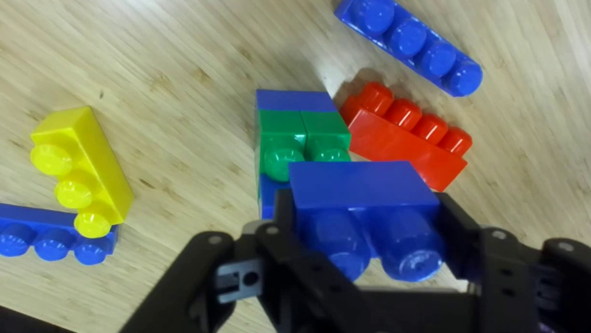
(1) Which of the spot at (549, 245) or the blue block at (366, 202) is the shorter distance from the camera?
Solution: spot at (549, 245)
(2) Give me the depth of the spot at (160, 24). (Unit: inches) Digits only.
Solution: 10.4
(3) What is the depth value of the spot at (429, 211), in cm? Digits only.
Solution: 15.2
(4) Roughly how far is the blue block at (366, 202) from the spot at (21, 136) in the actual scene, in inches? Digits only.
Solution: 12.0
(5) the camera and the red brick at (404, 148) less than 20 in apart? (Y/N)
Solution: Y
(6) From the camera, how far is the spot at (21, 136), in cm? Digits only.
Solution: 30.3
